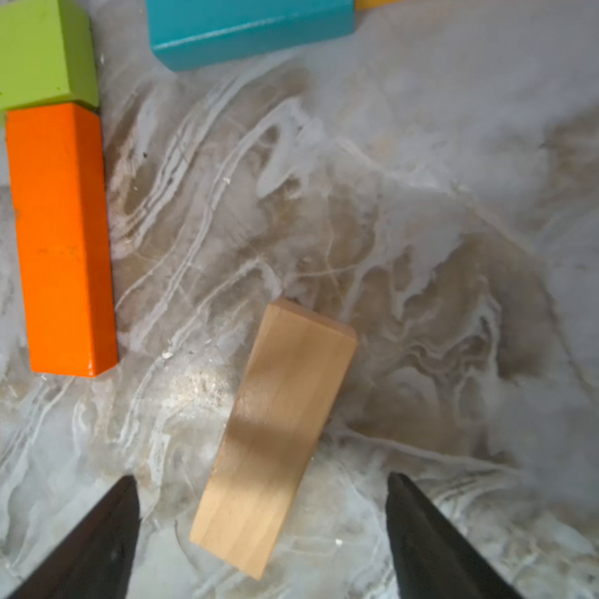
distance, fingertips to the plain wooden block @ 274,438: 0.02 m.
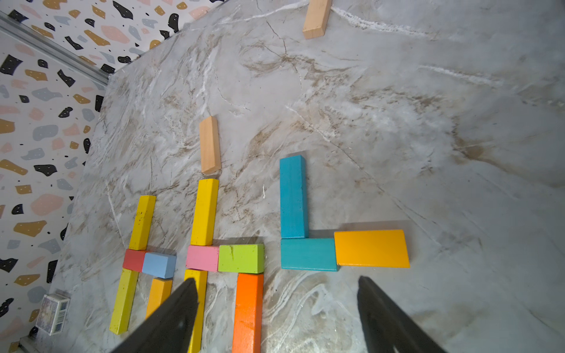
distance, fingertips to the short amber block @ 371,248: 0.12 m.
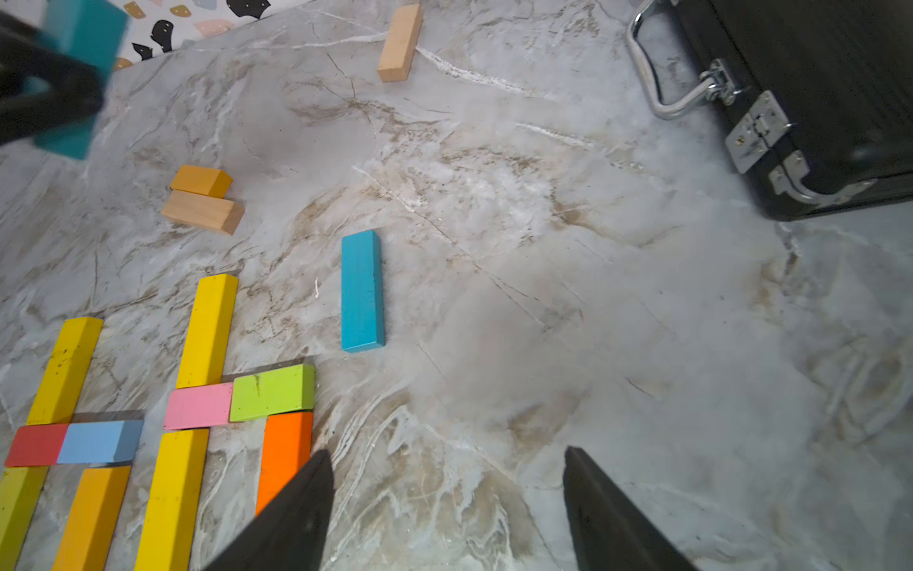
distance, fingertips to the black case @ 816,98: 0.25 m.
